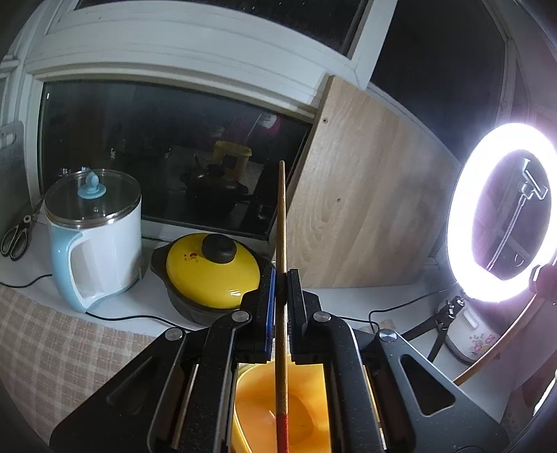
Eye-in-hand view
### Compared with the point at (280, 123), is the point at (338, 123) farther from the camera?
no

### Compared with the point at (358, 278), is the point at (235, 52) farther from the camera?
no

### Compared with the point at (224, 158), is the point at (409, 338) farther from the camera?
no

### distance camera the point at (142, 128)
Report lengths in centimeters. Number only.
31.8

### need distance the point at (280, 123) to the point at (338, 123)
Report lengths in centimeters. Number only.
11.7

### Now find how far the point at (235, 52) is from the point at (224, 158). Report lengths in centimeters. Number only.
20.5

